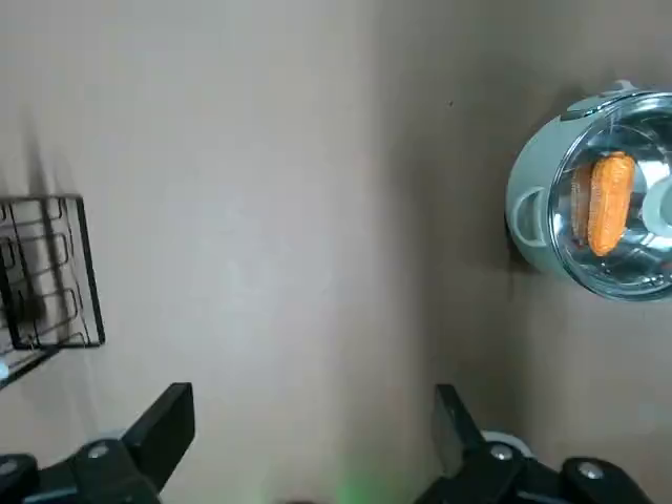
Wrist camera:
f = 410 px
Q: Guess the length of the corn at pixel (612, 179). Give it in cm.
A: 12.9
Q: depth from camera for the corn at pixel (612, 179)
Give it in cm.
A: 50.5
